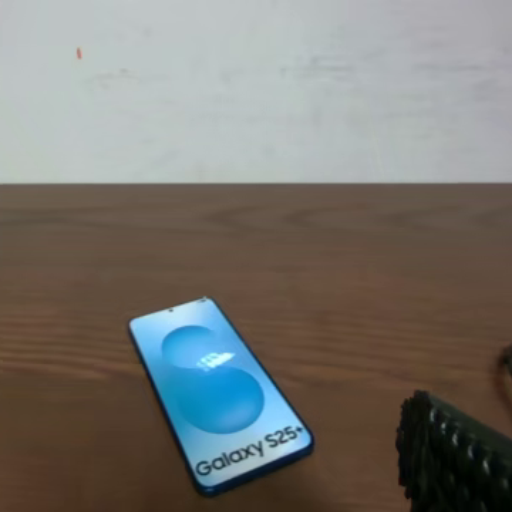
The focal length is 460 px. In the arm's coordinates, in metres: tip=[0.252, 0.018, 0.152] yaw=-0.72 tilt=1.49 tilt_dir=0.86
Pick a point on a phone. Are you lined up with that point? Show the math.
Phone: at (239, 428)
Going straight down, the gripper lands: below the picture
Gap right in the picture: about 0.026 m
Gap up in the picture: about 0.122 m
Picture right, in the arm's axes = (cos(yaw), sin(yaw)) = (cos(-0.72), sin(-0.72)) = (0.752, -0.659)
Picture up, in the arm's axes = (-sin(yaw), cos(yaw)) = (0.659, 0.752)
Move = gap right * picture right + gap up * picture up = 0.026 * (0.752, -0.659) + 0.122 * (0.659, 0.752) = (0.100, 0.075) m
New position = tip + move = (0.252, 0.018) + (0.100, 0.075) = (0.352, 0.093) m
Distance to move = sqrt(0.100^2 + 0.075^2) = 0.125 m
Lined up (within 0.02 m)? 0.125 >= 0.02, so no
